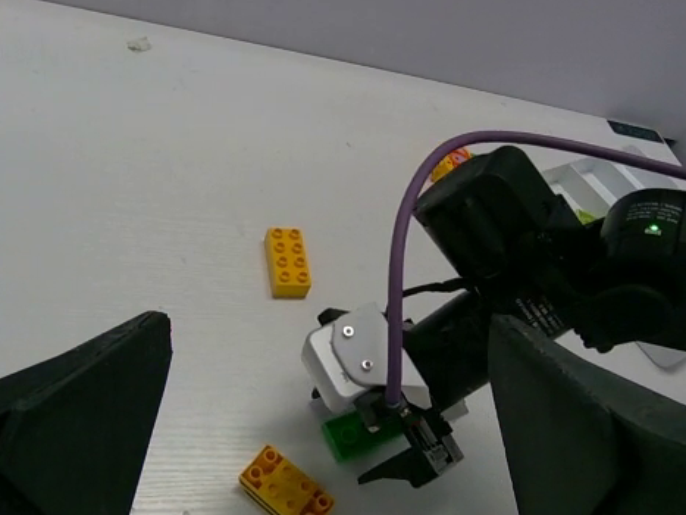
Between the spot at pixel 463,61 and the spot at pixel 99,318, the one closer to the camera is the spot at pixel 99,318.
In this image, the depth of the spot at pixel 275,46 is roughly 740 millimeters.
The range from the camera to the spot at pixel 276,99 is 680 millimeters.
When the spot at pixel 564,296 and the spot at pixel 13,356 are compared by camera distance, the farther is the spot at pixel 13,356.
The spot at pixel 335,206 sits 603 millimeters from the camera.
A string stretched from the spot at pixel 564,296 to the spot at pixel 99,318 would measure 340 millimeters.
